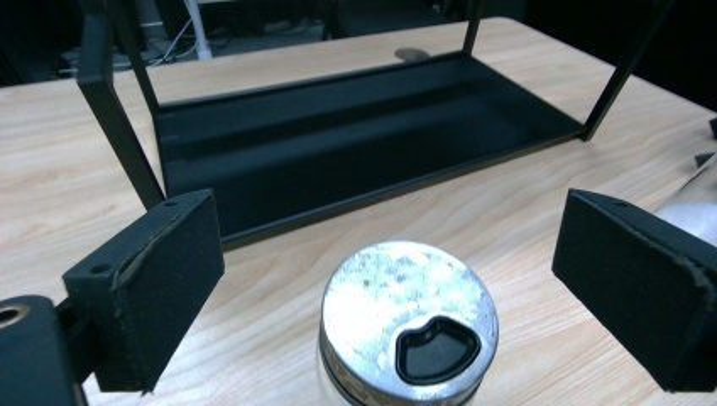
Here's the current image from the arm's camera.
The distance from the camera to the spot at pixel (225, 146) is 33 cm.
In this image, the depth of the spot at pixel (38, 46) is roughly 160 cm.
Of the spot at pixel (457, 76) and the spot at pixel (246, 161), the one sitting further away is the spot at pixel (457, 76).
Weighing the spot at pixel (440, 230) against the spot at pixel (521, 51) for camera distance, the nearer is the spot at pixel (440, 230).
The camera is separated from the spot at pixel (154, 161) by 31 cm.
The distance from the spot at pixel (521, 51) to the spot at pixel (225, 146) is 47 cm.
